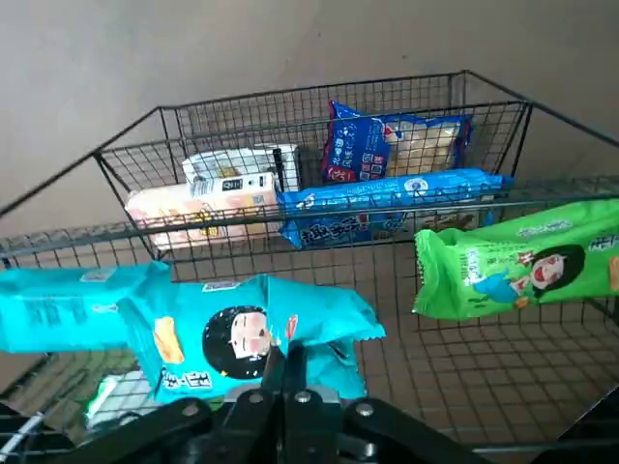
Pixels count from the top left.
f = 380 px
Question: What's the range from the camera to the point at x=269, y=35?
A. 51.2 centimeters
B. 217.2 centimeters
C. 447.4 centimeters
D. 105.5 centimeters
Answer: A. 51.2 centimeters

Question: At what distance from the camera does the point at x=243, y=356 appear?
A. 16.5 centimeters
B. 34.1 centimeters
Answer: A. 16.5 centimeters

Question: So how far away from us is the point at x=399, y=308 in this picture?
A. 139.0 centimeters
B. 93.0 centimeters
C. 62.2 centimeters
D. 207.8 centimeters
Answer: C. 62.2 centimeters

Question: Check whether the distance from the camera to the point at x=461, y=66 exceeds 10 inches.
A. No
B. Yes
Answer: B. Yes

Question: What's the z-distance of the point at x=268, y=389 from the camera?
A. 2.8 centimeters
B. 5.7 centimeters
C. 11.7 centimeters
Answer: C. 11.7 centimeters

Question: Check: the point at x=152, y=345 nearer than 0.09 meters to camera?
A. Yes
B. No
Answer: B. No

